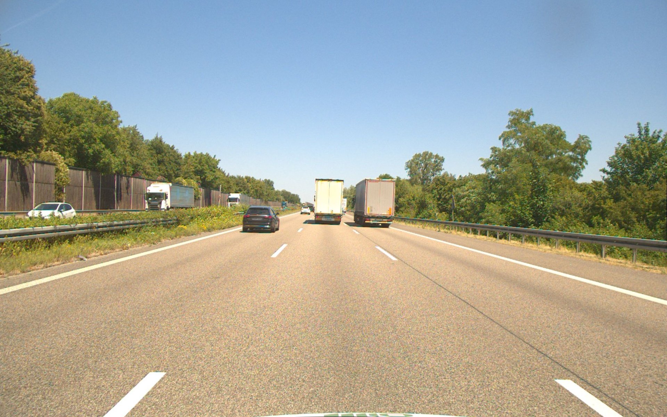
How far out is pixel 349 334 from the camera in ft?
22.5

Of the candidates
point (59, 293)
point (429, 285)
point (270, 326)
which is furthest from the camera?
point (429, 285)

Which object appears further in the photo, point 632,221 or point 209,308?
point 632,221

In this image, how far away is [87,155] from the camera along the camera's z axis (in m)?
66.9

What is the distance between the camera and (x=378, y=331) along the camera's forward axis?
22.9 feet

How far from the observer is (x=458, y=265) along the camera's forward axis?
15.7m

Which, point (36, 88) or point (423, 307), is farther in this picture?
point (36, 88)

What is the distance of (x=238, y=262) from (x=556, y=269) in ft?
28.1

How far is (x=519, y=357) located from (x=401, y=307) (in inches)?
117

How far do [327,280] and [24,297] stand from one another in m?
5.54

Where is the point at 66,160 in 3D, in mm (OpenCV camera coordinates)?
(-31624, -4941, 64997)

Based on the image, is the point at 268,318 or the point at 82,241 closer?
the point at 268,318

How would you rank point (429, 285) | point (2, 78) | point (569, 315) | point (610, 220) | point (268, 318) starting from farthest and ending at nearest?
point (2, 78), point (610, 220), point (429, 285), point (569, 315), point (268, 318)

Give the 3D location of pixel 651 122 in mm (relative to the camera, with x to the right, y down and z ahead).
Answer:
(16107, -4077, 28940)

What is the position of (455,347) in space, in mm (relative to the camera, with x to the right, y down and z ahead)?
(1309, 1516, 6283)

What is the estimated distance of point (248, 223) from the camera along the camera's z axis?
1180 inches

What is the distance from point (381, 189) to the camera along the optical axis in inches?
1850

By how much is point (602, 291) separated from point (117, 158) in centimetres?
7700

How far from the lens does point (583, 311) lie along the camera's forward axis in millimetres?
8756

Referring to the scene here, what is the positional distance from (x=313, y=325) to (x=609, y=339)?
365cm

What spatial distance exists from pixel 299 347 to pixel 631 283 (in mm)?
9243

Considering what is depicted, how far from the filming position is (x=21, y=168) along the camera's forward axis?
171 feet

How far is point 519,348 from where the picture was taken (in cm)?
627
